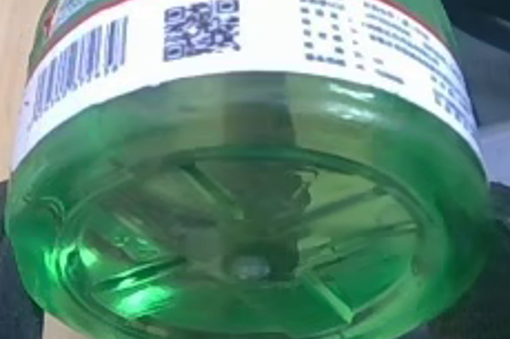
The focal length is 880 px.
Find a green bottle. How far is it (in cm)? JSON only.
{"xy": [251, 187], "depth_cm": 7.2}
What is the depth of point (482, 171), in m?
0.075
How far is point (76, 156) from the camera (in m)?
0.071
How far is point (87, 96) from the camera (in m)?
0.071
